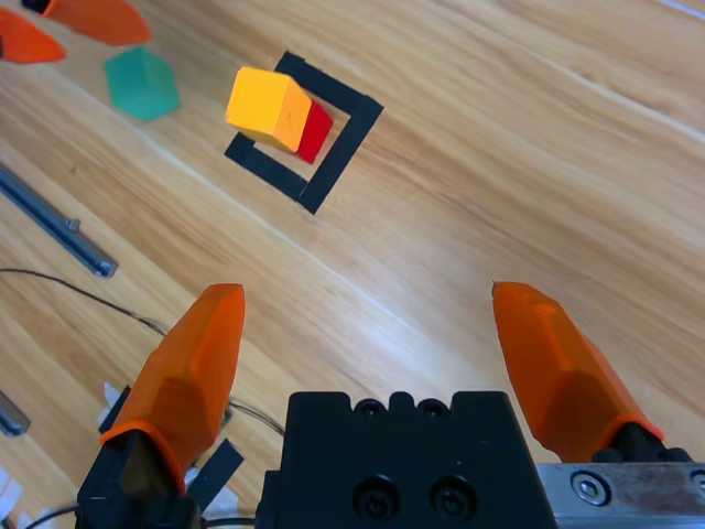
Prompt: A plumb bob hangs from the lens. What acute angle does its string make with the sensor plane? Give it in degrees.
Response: roughly 75°

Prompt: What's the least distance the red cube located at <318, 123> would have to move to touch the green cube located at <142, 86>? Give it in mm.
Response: roughly 139 mm

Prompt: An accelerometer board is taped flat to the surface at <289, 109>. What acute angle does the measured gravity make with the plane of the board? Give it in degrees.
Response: roughly 5°

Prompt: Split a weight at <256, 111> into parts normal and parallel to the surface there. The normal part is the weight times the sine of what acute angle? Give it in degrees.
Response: roughly 89°

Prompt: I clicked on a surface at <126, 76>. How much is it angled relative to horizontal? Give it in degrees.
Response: roughly 0°

